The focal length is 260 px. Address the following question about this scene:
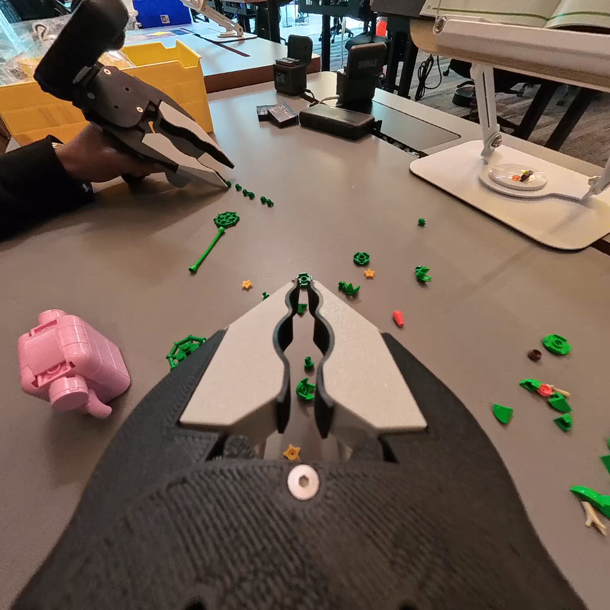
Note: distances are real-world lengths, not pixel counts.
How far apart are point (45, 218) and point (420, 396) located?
46.0 centimetres

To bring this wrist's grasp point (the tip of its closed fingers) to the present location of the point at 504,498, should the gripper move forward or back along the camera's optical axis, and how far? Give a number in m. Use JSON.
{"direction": "back", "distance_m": 0.102}

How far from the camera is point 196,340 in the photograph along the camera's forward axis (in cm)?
18.6

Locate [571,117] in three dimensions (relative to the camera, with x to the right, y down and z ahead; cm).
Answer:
(136.7, -96.1, 131.3)

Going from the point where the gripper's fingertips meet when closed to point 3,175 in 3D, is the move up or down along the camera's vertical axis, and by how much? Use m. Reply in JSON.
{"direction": "up", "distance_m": 0.128}

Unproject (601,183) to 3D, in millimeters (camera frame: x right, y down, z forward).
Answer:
(312, -127, 269)

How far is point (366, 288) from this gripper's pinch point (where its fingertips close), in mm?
100

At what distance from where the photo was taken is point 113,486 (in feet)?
0.172

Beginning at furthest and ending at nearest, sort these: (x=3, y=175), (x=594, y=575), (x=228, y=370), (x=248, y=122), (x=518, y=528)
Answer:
1. (x=248, y=122)
2. (x=3, y=175)
3. (x=594, y=575)
4. (x=228, y=370)
5. (x=518, y=528)

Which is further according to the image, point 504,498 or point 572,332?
point 572,332

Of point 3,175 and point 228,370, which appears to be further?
point 3,175

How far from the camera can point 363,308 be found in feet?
0.726

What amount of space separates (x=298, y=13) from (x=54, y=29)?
6510 millimetres

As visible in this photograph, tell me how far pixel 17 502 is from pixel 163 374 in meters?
0.096

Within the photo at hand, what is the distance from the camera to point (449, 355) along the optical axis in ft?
0.627

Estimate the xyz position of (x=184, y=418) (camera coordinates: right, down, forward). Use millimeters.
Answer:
(-31, 29, 65)

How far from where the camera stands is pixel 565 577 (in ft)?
0.395

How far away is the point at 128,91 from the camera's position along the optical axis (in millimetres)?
282

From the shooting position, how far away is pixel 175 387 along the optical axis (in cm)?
7.3

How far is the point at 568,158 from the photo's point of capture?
1.187 ft

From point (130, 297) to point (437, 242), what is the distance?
30.9 centimetres

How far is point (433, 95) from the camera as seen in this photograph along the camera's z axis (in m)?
2.684

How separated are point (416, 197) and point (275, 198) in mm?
178

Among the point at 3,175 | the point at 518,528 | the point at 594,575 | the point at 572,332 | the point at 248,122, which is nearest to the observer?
the point at 518,528

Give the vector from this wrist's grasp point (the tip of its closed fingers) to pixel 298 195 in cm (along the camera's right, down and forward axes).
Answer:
(-0.9, -12.9, 18.3)

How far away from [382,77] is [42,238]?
3204mm
